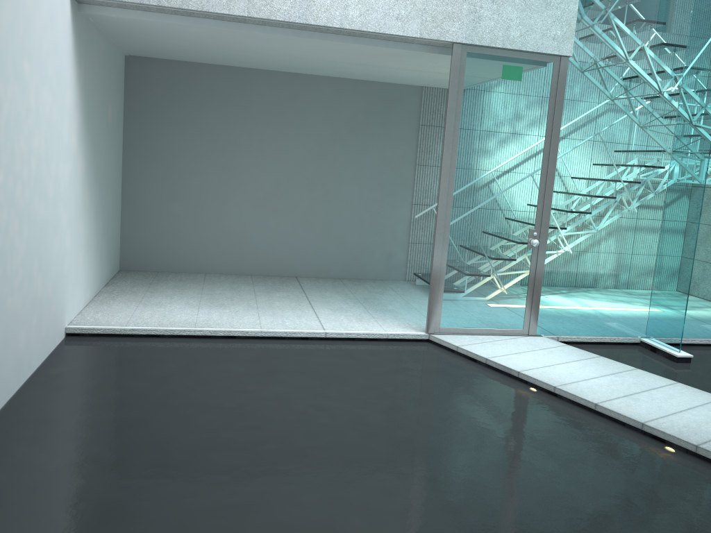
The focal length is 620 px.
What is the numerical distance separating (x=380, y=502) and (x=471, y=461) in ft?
1.84

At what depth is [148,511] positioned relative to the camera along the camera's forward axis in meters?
2.13

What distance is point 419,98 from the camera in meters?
6.22

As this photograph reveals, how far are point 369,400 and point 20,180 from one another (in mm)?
2054

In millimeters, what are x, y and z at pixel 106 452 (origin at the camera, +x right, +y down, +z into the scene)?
(-1014, 847, 2507)

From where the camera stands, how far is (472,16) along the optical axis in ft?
13.7

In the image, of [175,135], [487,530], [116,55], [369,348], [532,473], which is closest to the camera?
[487,530]

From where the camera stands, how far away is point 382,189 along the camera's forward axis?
6.28 metres

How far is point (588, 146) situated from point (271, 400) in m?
2.94

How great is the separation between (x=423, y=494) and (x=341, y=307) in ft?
9.00

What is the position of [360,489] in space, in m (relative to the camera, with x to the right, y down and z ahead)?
(0.02, 0.94, 2.37)

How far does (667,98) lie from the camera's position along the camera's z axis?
457 centimetres

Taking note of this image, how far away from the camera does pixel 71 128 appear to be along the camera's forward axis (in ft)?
12.7

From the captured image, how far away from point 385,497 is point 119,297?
127 inches

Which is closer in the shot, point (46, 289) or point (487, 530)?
point (487, 530)

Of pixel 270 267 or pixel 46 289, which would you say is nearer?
pixel 46 289

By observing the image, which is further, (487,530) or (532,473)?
(532,473)

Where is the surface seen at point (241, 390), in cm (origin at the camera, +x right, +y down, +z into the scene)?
(-61, 77, 328)

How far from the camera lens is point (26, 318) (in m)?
3.14

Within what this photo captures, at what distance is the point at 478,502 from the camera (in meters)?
2.34

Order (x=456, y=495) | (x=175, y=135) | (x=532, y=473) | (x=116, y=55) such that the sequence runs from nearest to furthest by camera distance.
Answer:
1. (x=456, y=495)
2. (x=532, y=473)
3. (x=116, y=55)
4. (x=175, y=135)

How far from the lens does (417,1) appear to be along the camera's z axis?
4079 millimetres

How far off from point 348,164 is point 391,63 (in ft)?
4.65
